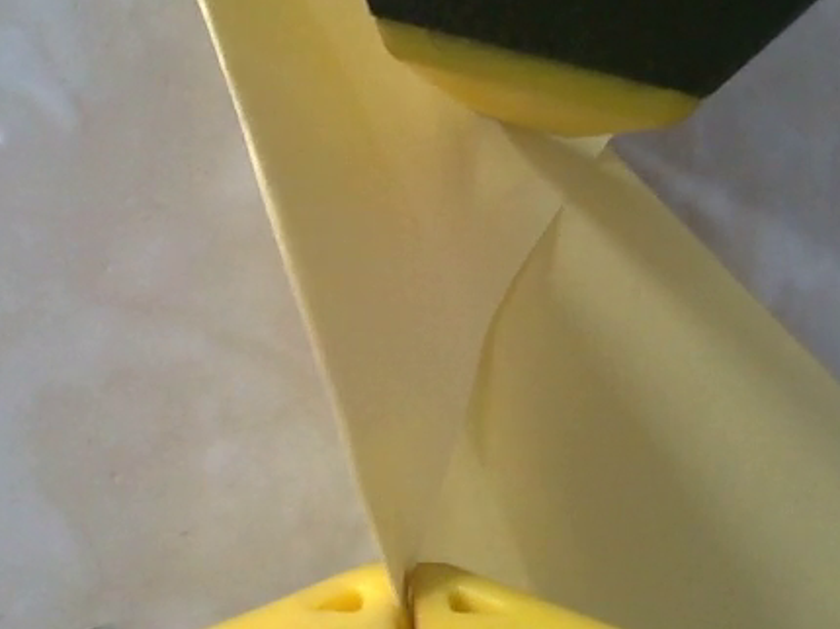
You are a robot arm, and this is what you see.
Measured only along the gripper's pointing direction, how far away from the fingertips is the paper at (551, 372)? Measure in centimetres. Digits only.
4.0
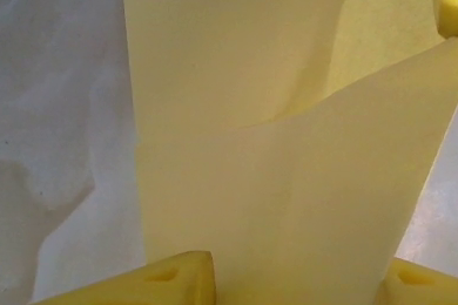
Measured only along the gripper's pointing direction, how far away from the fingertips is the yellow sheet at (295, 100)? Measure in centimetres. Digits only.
5.0
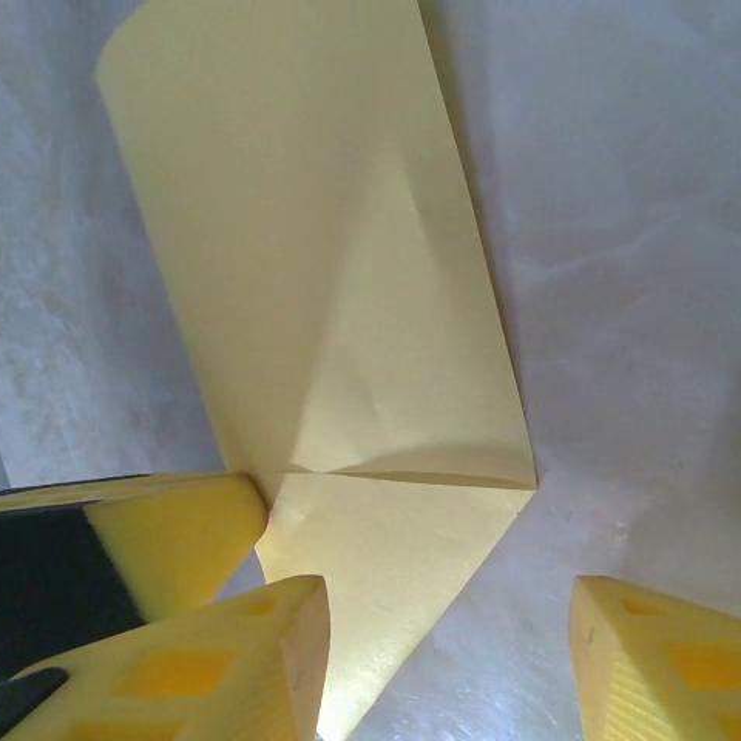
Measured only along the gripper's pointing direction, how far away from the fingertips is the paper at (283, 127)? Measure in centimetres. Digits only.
6.7
